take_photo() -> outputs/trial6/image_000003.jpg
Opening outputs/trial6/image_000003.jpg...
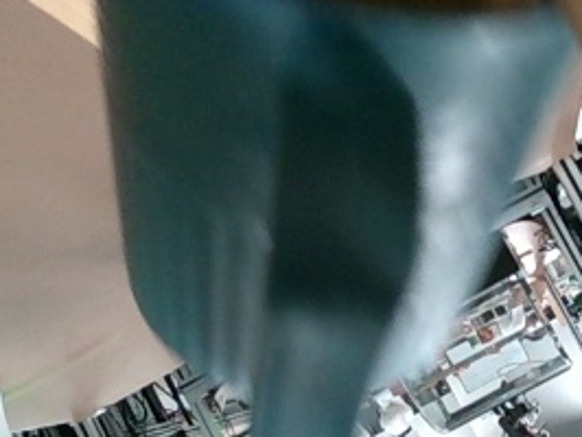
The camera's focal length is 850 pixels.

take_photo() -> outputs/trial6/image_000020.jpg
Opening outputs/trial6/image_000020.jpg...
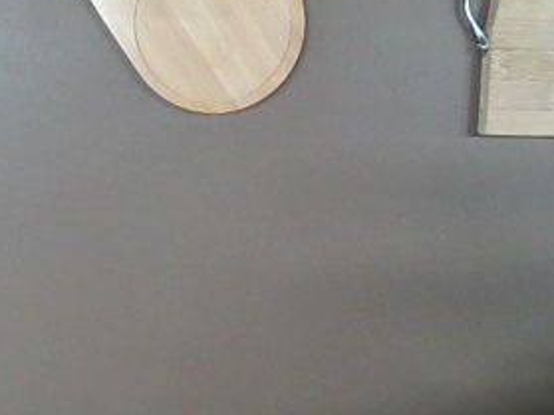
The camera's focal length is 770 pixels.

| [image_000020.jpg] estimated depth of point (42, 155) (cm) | 58.9 |
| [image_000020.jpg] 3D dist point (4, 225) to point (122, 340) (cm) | 13.2 |
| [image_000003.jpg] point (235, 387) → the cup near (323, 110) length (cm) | 6.5 |
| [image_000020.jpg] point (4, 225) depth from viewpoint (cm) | 59.2 |
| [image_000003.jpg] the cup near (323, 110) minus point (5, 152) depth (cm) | -54.3 |
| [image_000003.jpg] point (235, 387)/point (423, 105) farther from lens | point (235, 387) |
